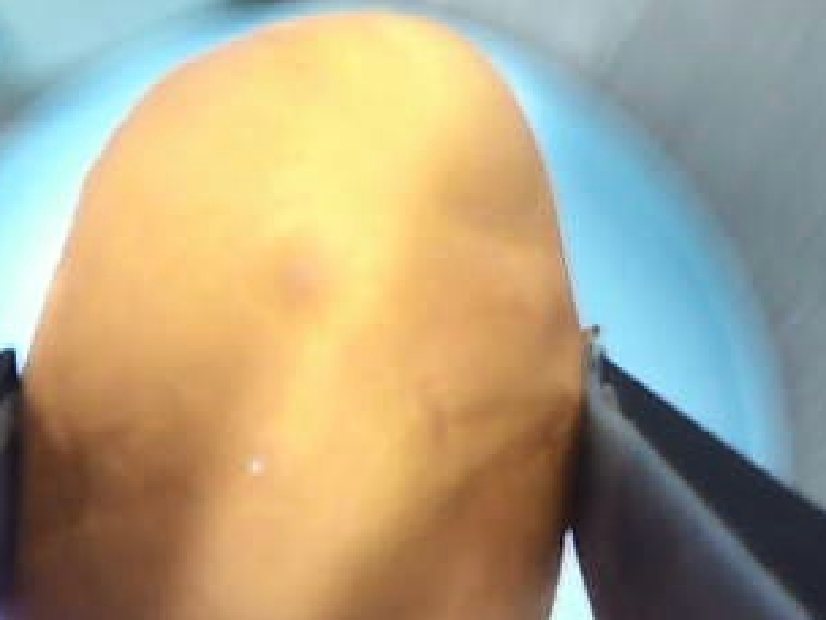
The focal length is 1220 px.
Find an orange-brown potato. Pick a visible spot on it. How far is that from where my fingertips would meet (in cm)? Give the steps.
Where the fingertips would meet: pixel (295, 382), depth ≈ 13.4 cm
Orange-brown potato: pixel (308, 360), depth ≈ 10.0 cm
Forward = object depth − fingertip depth = 10.0 − 13.4 = -3.4 cm
Right of the fingertips ≈ 0.1 cm
Down from the fingertips ≈ -0.8 cm
Straight-line distance = √(forward² + right² + down²) = √((-3.4)² + 0.1² + (-0.8)²) = 3.5 cm
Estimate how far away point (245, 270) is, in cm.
10.5
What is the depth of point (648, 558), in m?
0.104
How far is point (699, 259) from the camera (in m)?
0.289
